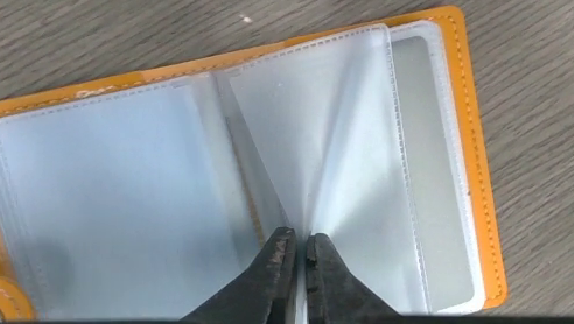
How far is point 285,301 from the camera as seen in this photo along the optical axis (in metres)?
0.10

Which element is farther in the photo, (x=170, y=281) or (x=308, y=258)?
(x=170, y=281)

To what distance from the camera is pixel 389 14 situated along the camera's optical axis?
162mm

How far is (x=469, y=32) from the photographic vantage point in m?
0.17

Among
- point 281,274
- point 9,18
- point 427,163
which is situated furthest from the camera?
point 427,163

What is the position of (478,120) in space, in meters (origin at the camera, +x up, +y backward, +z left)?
(0.014, -0.170, -0.066)

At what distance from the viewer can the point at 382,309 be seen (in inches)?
3.48

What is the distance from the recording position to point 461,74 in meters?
0.17

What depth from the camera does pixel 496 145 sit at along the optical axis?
175 mm

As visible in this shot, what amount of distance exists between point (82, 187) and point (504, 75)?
14.1 centimetres

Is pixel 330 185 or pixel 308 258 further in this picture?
pixel 330 185

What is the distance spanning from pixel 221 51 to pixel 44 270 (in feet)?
0.26

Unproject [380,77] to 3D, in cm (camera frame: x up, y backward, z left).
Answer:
(2.4, -14.5, -2.7)

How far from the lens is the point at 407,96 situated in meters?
0.15

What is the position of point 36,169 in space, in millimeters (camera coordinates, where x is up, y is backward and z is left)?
(-2, -138, 67)

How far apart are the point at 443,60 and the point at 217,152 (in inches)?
2.97

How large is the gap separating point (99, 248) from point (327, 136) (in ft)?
0.23

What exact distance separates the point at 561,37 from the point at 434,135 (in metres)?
0.07

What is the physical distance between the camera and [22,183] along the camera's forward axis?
13.8 cm

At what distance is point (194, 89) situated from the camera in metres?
0.14

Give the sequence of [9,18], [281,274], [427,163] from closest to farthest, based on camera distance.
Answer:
[281,274] < [9,18] < [427,163]

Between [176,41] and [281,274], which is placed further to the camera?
[176,41]

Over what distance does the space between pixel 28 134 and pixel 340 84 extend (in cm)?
8.5
